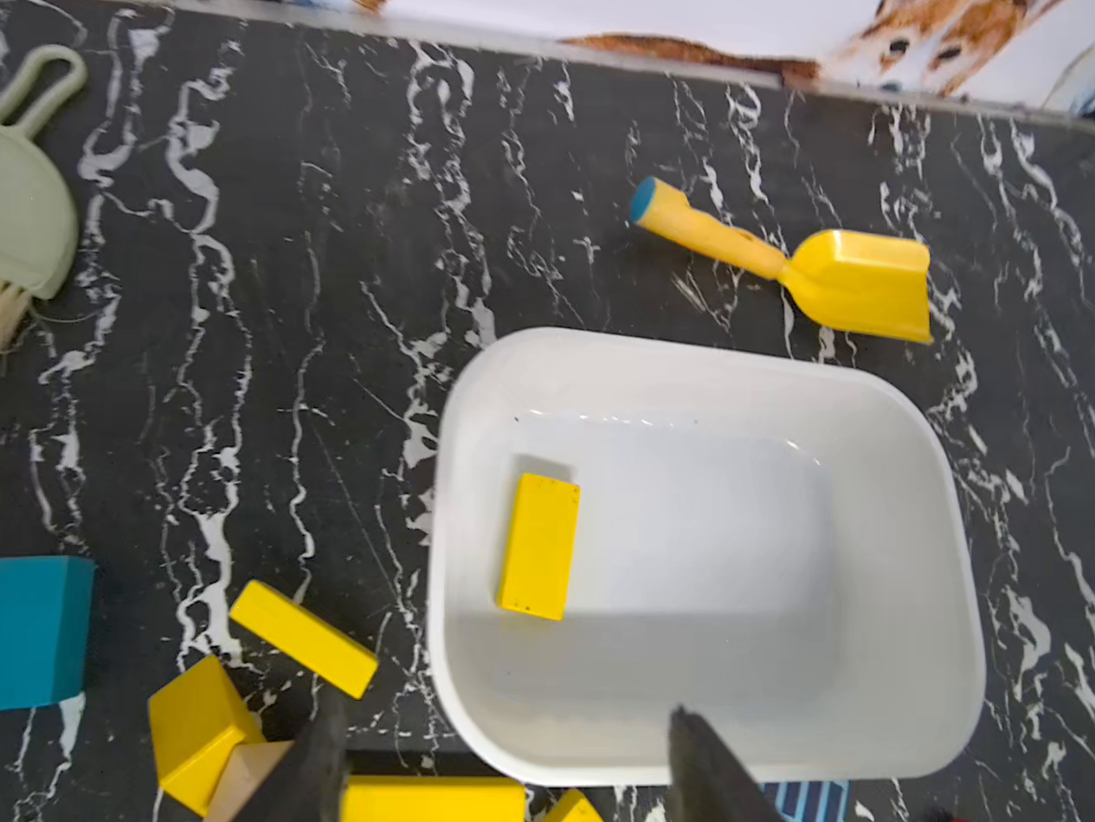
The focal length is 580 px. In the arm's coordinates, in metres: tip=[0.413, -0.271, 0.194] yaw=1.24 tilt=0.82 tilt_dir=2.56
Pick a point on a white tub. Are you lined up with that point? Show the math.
White tub: pixel (956, 541)
Going straight down, the gripper lands at: (409, 668)
Gap right in the image: about 0.234 m
Gap up in the image: about 0.050 m
Image right, in the arm's axes = (cos(yaw), sin(yaw)) = (cos(1.24), sin(1.24)) = (0.325, 0.946)
Image up, in the arm's axes = (-sin(yaw), cos(yaw)) = (-0.946, 0.325)
Move = gap right * image right + gap up * image up = 0.234 * (0.325, 0.946) + 0.050 * (-0.946, 0.325) = (0.029, 0.238) m
Target = tip + move = (0.413, -0.271) + (0.029, 0.238) = (0.442, -0.033) m
Length of the move = sqrt(0.029^2 + 0.238^2) = 0.240 m
Lined up (within 0.02 m)? 0.240 >= 0.02, so no
